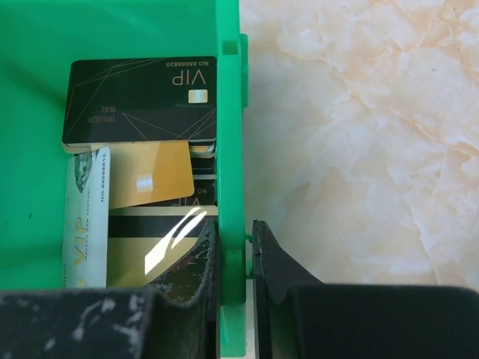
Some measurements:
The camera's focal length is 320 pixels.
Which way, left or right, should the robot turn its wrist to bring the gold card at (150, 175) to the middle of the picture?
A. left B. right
A.
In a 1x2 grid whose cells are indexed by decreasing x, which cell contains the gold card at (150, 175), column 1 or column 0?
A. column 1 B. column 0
A.
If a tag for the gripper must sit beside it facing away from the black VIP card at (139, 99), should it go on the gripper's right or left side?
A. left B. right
B.
